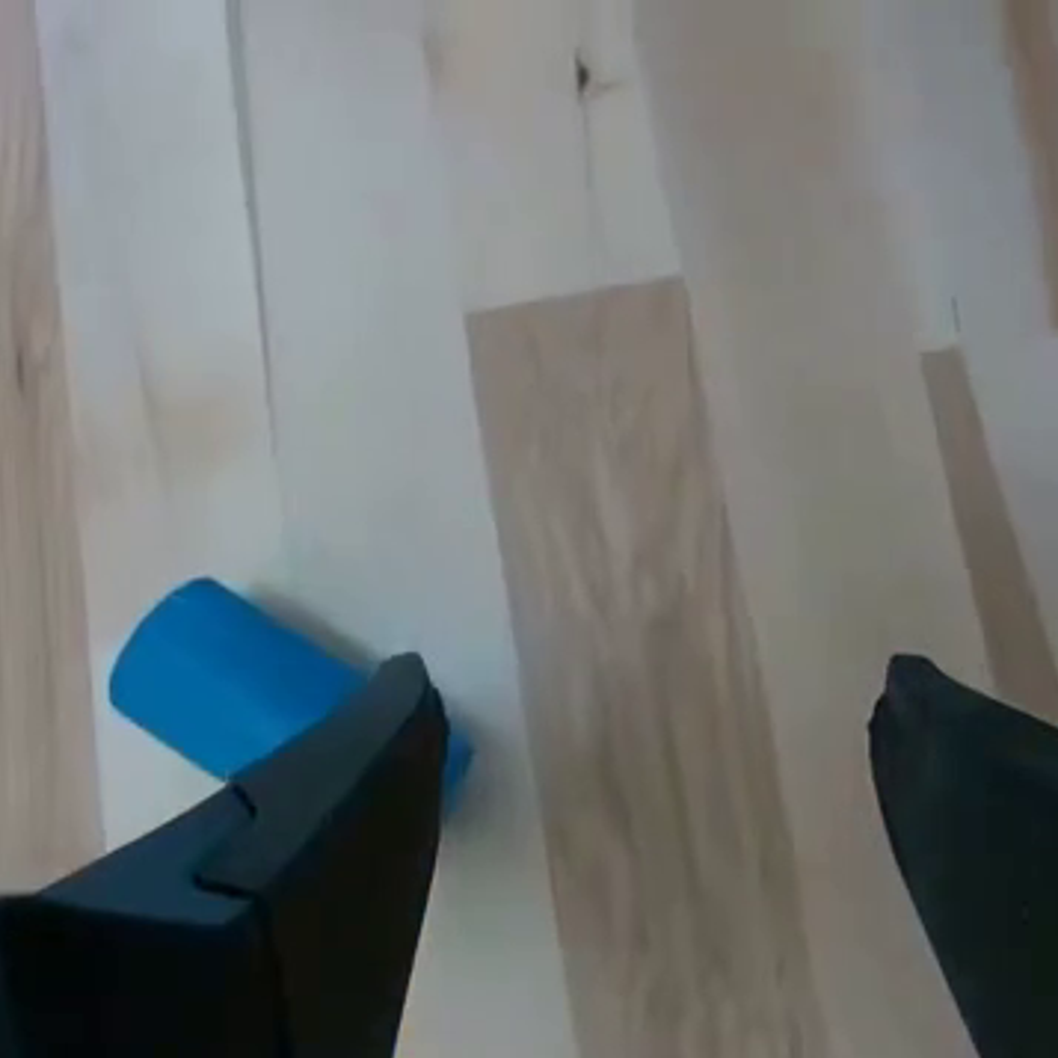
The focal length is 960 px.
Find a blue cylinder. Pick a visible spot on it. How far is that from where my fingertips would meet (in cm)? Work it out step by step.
Where the fingertips would meet: pixel (654, 710), depth ≈ 11.0 cm
Blue cylinder: pixel (226, 668), depth ≈ 16.7 cm
Ahead = object depth - fingertip depth = 16.7 - 11.0 = 5.7 cm
Right of the fingertips ≈ -6.9 cm
Down from the fingertips ≈ 0.3 cm
Straight-line distance = sqrt(ahead^2 + right^2 + down^2) = sqrt(5.7^2 + (-6.9)^2 + 0.3^2) = 9.0 cm
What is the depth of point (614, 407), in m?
0.20
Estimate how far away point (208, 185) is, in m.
0.21
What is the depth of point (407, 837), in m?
0.09
